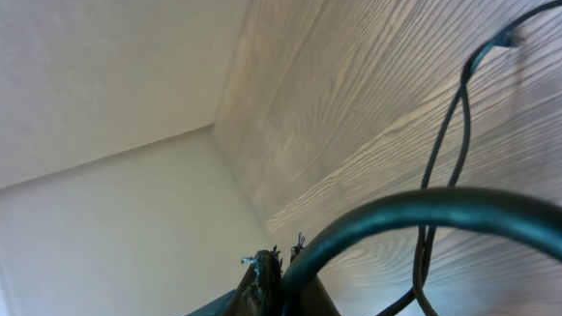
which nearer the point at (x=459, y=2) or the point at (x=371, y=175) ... The point at (x=459, y=2)
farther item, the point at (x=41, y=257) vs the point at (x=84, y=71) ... The point at (x=41, y=257)
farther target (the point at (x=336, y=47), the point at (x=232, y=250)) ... The point at (x=232, y=250)
